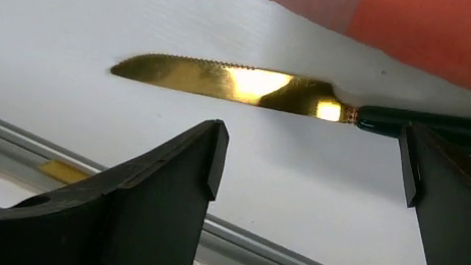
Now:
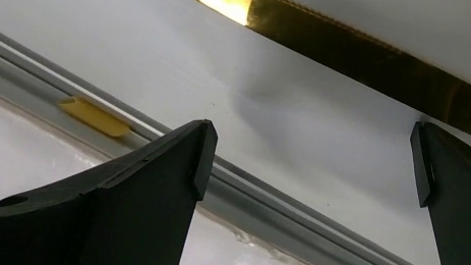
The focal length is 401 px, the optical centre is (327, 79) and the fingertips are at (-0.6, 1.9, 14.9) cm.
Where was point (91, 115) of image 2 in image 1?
[63, 172]
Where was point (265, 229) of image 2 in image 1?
[214, 257]
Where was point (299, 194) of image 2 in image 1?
[229, 215]
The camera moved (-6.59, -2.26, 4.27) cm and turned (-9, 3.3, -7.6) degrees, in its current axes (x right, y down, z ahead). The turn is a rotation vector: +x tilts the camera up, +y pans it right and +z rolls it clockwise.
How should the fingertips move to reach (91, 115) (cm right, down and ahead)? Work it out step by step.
Match in image 1: (63, 172)
Lens distortion: small
With the camera's turn undone = (63, 172) rotated by (9, -3.3, 7.6) degrees = (27, 72)
Parallax in x = 27 - 91 = -64 px
Pixels from centre = 27 - 327 = -300 px
Depth = (focal length * move right - pixels from centre * move ahead) / parallax = (401 * (-6.59) - (-300) * 4.27) / (-64) = (-2642.59 - (-1281)) / (-64) = -1361.59 / (-64) = 21.3 cm
Right of the camera: about -12.8 cm
Down from the camera: about 1.9 cm
Offset = (right, down, depth) - fingertips = (-12.8, 1.9, 21.3) - (-0.6, 1.9, 14.9) = (-12.2, 0.0, 6.4) cm
Between the fingers? no
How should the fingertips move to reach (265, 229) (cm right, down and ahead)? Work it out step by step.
Match in image 1: (214, 257)
Lens distortion: small
With the camera's turn undone = (214, 257) rotated by (9, -3.3, 7.6) degrees = (177, 172)
Parallax in x = 177 - 265 = -88 px
Pixels from centre = 177 - 327 = -150 px
Depth = (focal length * move right - pixels from centre * move ahead) / parallax = (401 * (-6.59) - (-150) * 4.27) / (-88) = (-2642.59 - (-640.5)) / (-88) = -2002.09 / (-88) = 22.8 cm
Right of the camera = (x - centre x) * depth / focal length = (265 - 327) * 22.8 / 401 = -3.5 cm
Down from the camera = (y - centre y) * depth / focal length = (229 - 79) * 22.8 / 401 = 8.5 cm
Offset = (right, down, depth) - fingertips = (-3.5, 8.5, 22.8) - (-0.6, 1.9, 14.9) = (-2.9, 6.6, 7.9) cm
Between the fingers? no
